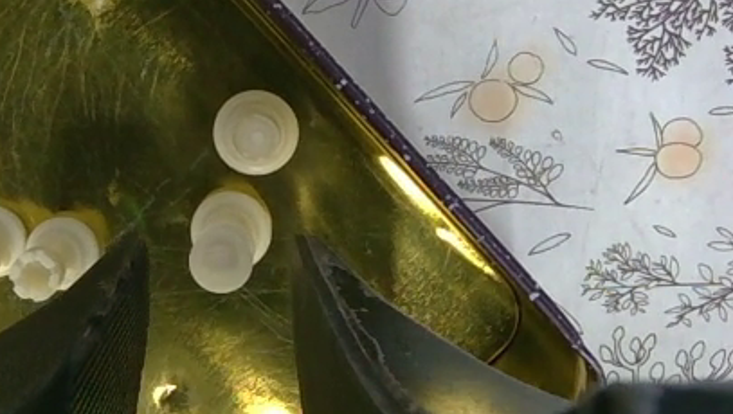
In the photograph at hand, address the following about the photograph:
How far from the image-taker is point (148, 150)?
0.18 metres

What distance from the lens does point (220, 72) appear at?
7.25 inches

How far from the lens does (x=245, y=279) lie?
19.3cm

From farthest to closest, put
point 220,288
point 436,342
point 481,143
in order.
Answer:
point 481,143, point 220,288, point 436,342

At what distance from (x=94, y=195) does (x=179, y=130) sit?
0.087 feet

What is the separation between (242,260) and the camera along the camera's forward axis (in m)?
0.18

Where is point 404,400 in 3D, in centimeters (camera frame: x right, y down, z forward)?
(0.3, 1.8, 7.5)

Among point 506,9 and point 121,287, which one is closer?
point 121,287

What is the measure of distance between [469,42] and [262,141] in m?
0.06

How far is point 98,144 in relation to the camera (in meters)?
0.18

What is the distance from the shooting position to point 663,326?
0.699 feet

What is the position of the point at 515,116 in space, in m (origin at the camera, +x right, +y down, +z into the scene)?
(0.035, -0.023, 0.200)

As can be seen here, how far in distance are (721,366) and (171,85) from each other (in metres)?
0.15

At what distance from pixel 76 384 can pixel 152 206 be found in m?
0.12

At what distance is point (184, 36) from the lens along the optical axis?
0.18 meters

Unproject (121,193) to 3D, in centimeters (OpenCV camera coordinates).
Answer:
(-6.1, -0.3, 18.6)

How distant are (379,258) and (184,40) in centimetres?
7.2

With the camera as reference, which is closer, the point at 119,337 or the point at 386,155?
the point at 119,337

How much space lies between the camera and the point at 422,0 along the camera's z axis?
0.631ft

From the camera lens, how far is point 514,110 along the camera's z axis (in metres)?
0.20

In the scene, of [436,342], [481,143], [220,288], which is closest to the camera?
[436,342]

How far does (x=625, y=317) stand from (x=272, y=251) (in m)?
0.09

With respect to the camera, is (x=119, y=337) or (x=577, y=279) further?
(x=577, y=279)
